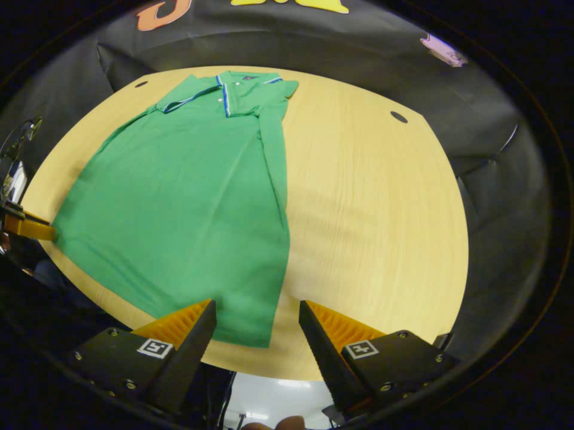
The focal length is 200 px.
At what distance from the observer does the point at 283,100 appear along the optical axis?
0.318 m

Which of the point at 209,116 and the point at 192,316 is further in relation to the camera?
the point at 209,116

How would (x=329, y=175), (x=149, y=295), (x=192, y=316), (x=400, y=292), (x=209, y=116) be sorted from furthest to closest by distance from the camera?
(x=209, y=116)
(x=329, y=175)
(x=400, y=292)
(x=149, y=295)
(x=192, y=316)

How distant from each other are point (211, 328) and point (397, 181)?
314mm

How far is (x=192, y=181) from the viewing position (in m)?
0.213

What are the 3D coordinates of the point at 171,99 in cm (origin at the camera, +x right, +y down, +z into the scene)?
(-23.6, -29.4, 29.1)

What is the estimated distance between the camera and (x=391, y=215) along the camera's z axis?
0.764ft

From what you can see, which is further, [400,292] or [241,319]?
[400,292]

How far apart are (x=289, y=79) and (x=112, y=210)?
52.9cm

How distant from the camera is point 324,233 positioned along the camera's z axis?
0.209 metres

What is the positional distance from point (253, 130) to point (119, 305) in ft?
1.071

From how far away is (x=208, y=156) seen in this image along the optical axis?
0.765ft

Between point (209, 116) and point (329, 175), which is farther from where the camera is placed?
point (209, 116)

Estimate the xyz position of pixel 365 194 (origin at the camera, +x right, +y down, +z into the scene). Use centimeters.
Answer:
(10.4, -3.0, 24.1)

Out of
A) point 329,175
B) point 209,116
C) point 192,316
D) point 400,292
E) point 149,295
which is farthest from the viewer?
point 209,116

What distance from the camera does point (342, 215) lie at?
0.222 meters

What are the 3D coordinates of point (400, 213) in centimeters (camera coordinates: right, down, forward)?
(16.1, -0.3, 23.7)

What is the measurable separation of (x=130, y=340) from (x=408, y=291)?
27.1 cm

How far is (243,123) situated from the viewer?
27.2 centimetres

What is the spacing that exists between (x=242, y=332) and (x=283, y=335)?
4.0cm

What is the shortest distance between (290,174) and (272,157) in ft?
0.120

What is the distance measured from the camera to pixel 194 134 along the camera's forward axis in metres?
0.251

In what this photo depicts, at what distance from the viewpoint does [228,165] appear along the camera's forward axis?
0.754ft
